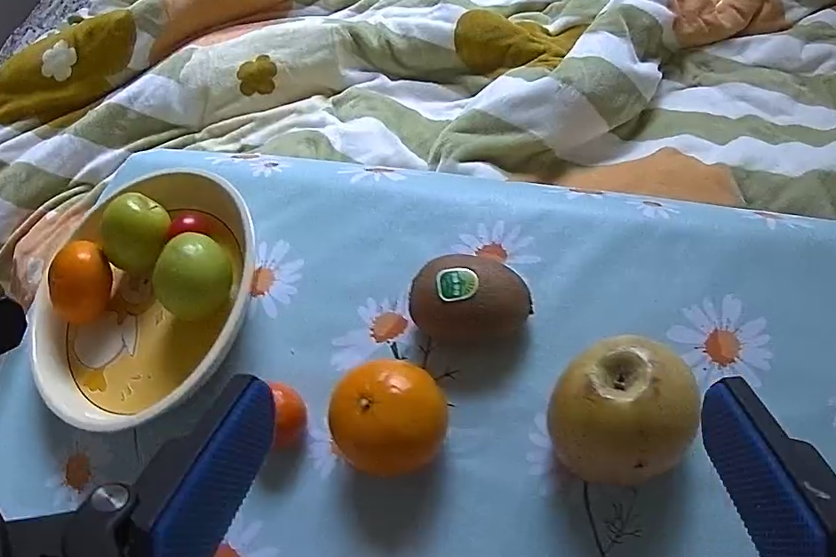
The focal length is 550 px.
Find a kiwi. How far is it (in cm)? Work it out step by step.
Location: (460, 298)
Edges: (410, 298), (530, 298)
Apparent span = 530 - 410 = 120 px
Real span: about 6.5 cm
Distance from the camera = focal length * real span / apparent span = 550 * 6.5 / 120 = 29.8 cm
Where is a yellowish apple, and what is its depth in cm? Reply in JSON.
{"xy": [623, 414], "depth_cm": 21.3}
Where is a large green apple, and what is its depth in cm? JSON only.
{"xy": [134, 222], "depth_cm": 31.4}
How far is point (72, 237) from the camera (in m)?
0.336
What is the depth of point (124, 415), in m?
0.273
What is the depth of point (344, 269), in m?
0.340
